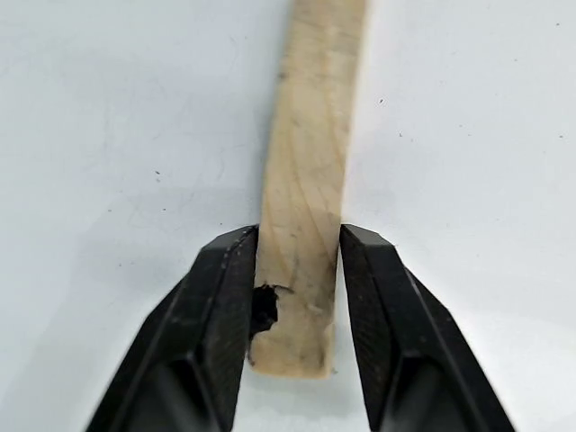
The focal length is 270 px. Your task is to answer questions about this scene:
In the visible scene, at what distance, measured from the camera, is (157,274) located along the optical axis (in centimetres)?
10.3

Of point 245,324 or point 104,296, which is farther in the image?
point 104,296

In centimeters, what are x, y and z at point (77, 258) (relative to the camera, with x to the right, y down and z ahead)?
(-8.3, 1.3, 10.6)

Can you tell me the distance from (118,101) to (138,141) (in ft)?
0.06

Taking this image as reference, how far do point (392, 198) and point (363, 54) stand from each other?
0.164 feet

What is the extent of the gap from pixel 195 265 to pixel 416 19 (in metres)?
0.11

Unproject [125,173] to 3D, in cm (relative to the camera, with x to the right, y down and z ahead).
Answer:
(-6.4, -2.0, 10.4)

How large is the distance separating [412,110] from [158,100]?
0.09 meters

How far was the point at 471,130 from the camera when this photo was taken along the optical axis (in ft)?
0.31

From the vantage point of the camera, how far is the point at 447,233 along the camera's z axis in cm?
9.8

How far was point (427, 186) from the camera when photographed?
0.317ft

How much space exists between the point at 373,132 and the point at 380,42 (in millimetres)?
30

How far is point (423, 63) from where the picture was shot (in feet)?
0.31

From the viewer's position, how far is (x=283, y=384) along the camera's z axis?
95 millimetres

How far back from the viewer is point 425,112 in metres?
0.10

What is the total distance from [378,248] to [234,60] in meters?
0.08

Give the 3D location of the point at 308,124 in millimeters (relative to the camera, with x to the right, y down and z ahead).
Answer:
(5, -33, 89)

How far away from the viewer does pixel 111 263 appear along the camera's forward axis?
105 millimetres

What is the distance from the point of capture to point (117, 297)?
105 mm
